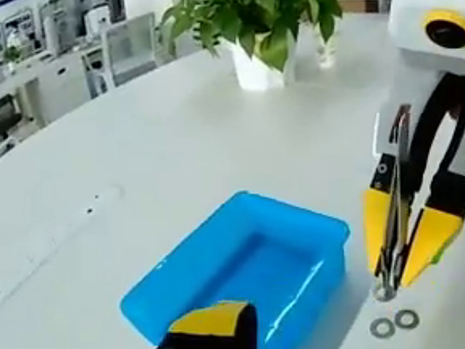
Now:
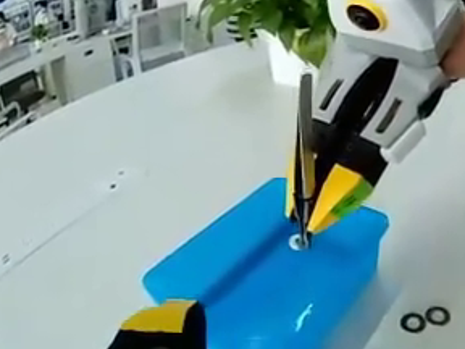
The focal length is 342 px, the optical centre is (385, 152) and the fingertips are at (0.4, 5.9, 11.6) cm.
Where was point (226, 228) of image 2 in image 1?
[198, 245]
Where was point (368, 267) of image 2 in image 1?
[336, 274]
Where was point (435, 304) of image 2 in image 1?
[403, 308]
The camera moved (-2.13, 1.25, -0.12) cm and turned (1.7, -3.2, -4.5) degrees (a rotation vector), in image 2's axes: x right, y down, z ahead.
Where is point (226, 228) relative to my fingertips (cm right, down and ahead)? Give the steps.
Match in image 1: (198, 245)
Lens distortion: too large to triangulate
Depth by eye ~ 25.9 cm
Right of the camera ~ -13.3 cm
Down from the camera ~ 6.3 cm
Offset = (right, down, depth) - fingertips = (-13.3, 6.3, 25.9) - (0.4, 5.9, 11.6) = (-13.7, 0.4, 14.3) cm
Between the fingers? no
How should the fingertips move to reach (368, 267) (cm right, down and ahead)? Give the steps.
Match in image 1: (336, 274)
Lens distortion: too large to triangulate
Depth by eye ~ 26.5 cm
Right of the camera ~ -1.4 cm
Down from the camera ~ 9.3 cm
Offset = (right, down, depth) - fingertips = (-1.4, 9.3, 26.5) - (0.4, 5.9, 11.6) = (-1.8, 3.4, 14.9) cm
Between the fingers? no
